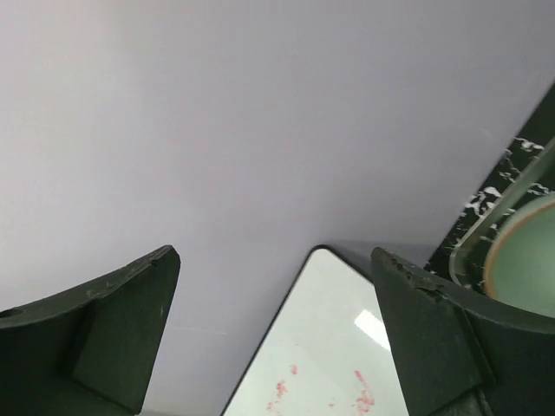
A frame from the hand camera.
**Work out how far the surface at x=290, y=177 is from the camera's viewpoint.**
40.4 cm.

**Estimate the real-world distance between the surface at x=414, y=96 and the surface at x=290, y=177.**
16.5 cm.

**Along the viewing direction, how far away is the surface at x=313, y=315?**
43.4 cm.

